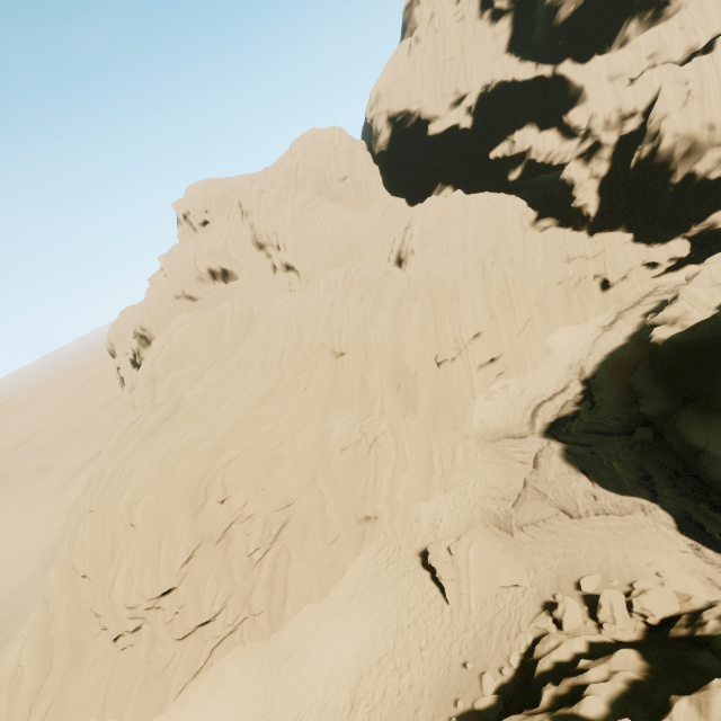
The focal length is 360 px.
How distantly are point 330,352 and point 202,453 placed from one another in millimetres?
12147

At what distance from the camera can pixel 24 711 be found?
58.1 ft

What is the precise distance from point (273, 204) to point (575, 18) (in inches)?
1297

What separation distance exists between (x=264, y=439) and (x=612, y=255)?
119 feet

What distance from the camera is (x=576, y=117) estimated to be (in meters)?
33.8

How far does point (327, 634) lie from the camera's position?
18703 millimetres

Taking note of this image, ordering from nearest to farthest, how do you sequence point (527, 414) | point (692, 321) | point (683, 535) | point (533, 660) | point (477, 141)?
1. point (533, 660)
2. point (683, 535)
3. point (692, 321)
4. point (527, 414)
5. point (477, 141)

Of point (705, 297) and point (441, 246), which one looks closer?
point (705, 297)

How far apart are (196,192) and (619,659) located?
200 feet

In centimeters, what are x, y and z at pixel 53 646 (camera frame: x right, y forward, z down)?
(-1579, 1855, 1469)

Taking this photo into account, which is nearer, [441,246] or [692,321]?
[692,321]

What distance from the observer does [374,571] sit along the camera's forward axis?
836 inches

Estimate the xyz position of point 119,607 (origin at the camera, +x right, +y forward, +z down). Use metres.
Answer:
(-11.58, 17.36, 11.91)

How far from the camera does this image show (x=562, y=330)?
33.2 meters

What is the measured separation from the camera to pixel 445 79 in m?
41.7

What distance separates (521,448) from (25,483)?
57959 mm

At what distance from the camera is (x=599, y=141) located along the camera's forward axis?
108ft

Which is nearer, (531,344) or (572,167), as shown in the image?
(531,344)

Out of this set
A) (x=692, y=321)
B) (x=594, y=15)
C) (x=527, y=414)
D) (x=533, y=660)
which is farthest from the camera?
(x=594, y=15)

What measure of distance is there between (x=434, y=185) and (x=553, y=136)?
595 inches

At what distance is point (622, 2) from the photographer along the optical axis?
30891 mm

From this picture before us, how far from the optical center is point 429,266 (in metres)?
33.5

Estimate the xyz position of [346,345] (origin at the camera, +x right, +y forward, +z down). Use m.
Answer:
(-1.07, 27.33, -1.15)
